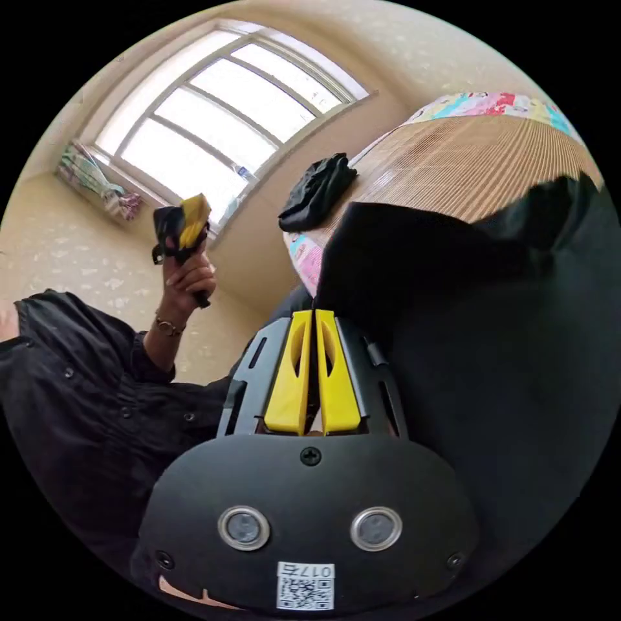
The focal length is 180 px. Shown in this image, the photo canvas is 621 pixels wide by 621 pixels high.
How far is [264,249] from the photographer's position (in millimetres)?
1457

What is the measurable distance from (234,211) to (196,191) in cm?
43.4

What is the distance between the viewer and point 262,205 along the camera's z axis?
126.4 cm

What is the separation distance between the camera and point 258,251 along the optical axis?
1.465m

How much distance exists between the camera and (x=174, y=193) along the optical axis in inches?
42.90

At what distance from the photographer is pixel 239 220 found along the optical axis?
4.282 feet

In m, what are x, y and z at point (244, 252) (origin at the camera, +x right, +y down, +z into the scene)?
(-0.556, -0.562, 1.449)

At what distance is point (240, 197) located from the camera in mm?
1231

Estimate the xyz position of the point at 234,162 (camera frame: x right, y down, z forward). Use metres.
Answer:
(-0.621, -1.285, 1.100)

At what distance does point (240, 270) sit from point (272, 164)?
3.084ft

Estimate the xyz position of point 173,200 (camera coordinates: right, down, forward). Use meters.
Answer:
(-1.188, -1.019, 1.114)

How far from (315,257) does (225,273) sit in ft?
4.469

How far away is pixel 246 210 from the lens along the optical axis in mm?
1271

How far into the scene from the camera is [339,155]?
512 millimetres

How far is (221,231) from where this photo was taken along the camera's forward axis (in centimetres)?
131.8

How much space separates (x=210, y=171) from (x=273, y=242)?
875mm
